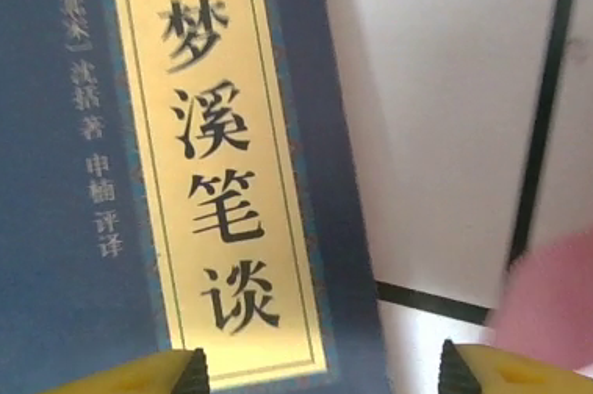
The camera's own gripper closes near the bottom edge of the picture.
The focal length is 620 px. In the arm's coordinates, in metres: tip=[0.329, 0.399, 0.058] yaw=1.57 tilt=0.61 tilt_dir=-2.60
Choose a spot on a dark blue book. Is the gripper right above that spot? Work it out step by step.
Dark blue book: at (82, 169)
Going straight down, the gripper lands at: (386, 322)
Offset right in the image ~ -0.059 m
Offset up in the image ~ 0.034 m
Image right, in the arm's axes = (cos(yaw), sin(yaw)) = (cos(1.57), sin(1.57)) = (0.001, 1.000)
Image up, in the arm's axes = (-sin(yaw), cos(yaw)) = (-1.000, 0.001)
Move = offset right * image right + offset up * image up = -0.059 * (0.001, 1.000) + 0.034 * (-1.000, 0.001) = (-0.034, -0.059) m
Target = tip + move = (0.329, 0.399) + (-0.034, -0.059) = (0.295, 0.340) m
Distance to move = sqrt((-0.034)**2 + (-0.059)**2) = 0.068 m
Lined up (within 0.02 m)? 0.068 >= 0.02, so no
